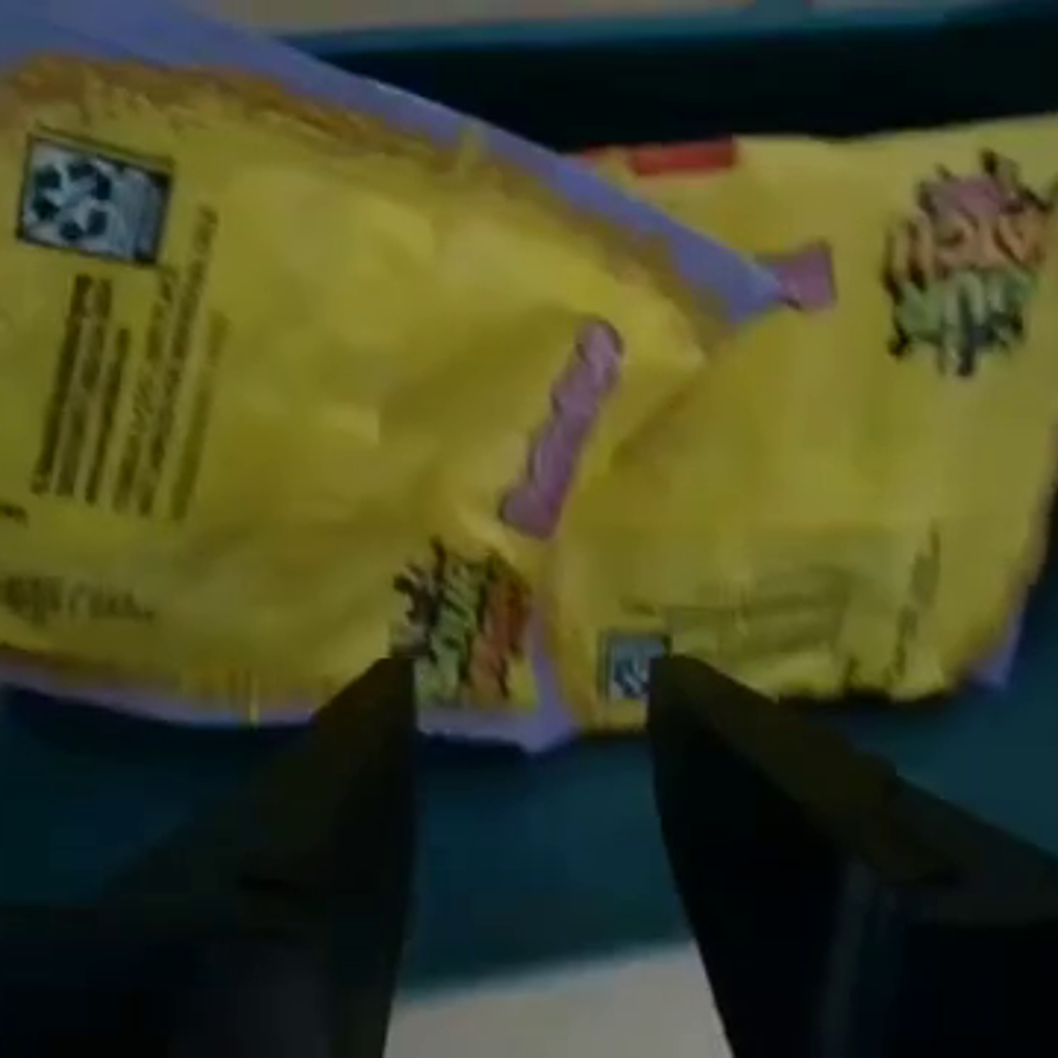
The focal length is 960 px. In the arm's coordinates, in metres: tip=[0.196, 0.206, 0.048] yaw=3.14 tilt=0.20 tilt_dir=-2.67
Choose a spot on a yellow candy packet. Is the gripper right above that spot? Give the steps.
Yellow candy packet: at (800, 542)
Spot straight below the gripper: (495, 663)
Error right in the image ≈ 0.039 m
Error up in the image ≈ 0.015 m
Image right, in the arm's axes = (cos(yaw), sin(yaw)) = (cos(3.14), sin(3.14)) = (-1.000, 0.002)
Image up, in the arm's axes = (-sin(yaw), cos(yaw)) = (-0.002, -1.000)
Move = error right * image right + error up * image up = 0.039 * (-1.000, 0.002) + 0.015 * (-0.002, -1.000) = (-0.039, -0.015) m
New position = tip + move = (0.196, 0.206) + (-0.039, -0.015) = (0.157, 0.191) m
Distance to move = sqrt((-0.039)^2 + (-0.015)^2) = 0.042 m
Lined up (within 0.02 m)? 0.042 >= 0.02, so no
